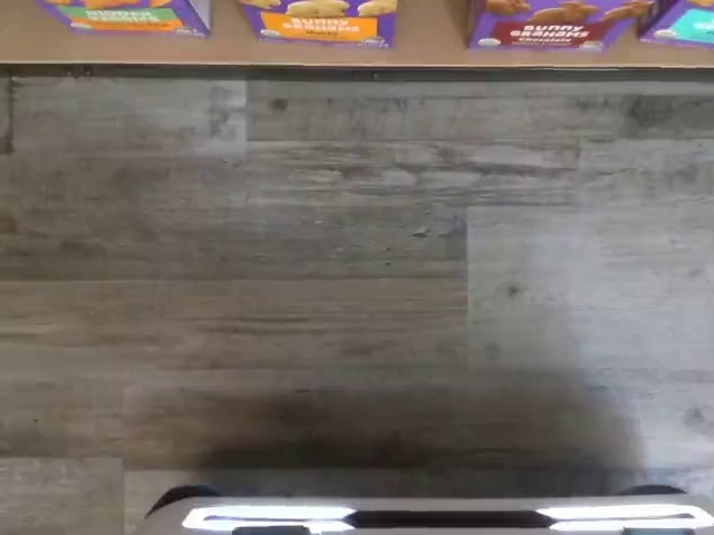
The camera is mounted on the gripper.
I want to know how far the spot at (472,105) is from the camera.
Along the camera's viewing axis, the spot at (472,105) is 75.9 cm out.
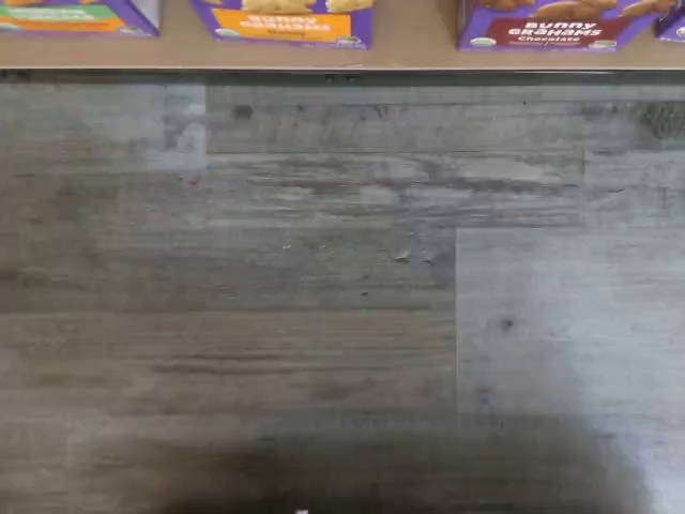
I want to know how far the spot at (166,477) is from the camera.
Along the camera's viewing axis, the spot at (166,477) is 64.7 cm out.
